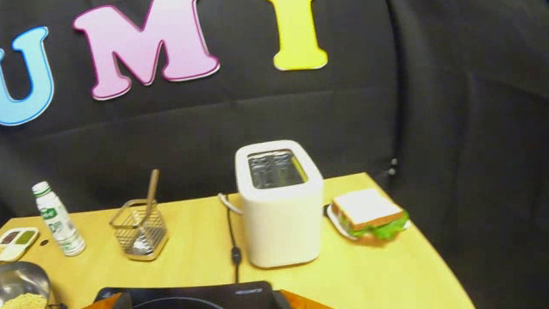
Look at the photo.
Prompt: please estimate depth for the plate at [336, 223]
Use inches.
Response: Looks like 20.2 inches.

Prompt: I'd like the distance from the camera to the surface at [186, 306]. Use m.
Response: 0.295 meters, roughly.

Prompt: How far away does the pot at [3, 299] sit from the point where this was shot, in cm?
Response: It's about 25.9 centimeters away.

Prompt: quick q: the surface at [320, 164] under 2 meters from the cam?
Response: Yep

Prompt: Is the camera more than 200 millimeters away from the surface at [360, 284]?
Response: Yep

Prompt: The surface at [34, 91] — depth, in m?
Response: About 0.570 meters.

